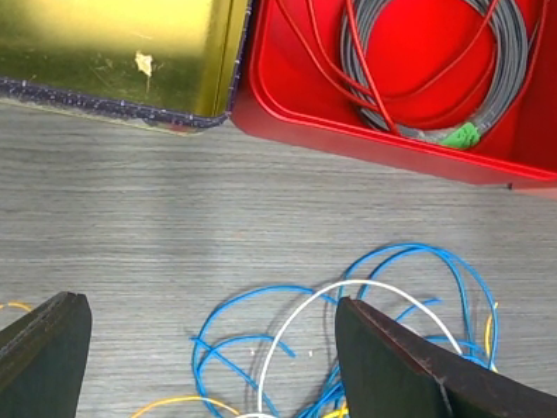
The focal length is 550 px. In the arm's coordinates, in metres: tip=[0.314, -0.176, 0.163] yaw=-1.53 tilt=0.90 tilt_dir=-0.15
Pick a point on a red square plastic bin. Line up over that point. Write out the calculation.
Red square plastic bin: at (542, 142)
Where the gripper would land: (148, 277)
Gap right in the picture ~ 0.218 m
Gap up in the picture ~ 0.074 m
Picture right, in the arm's axes = (cos(yaw), sin(yaw)) = (cos(-1.53), sin(-1.53)) = (0.041, -0.999)
Picture up, in the arm's axes = (-sin(yaw), cos(yaw)) = (0.999, 0.041)
Move = gap right * picture right + gap up * picture up = 0.218 * (0.041, -0.999) + 0.074 * (0.999, 0.041) = (0.083, -0.215) m
Target = tip + move = (0.314, -0.176) + (0.083, -0.215) = (0.397, -0.391) m
Distance to move = sqrt(0.083**2 + (-0.215)**2) = 0.230 m
Lined up to begin with (within 0.02 m)? 0.230 >= 0.02, so no
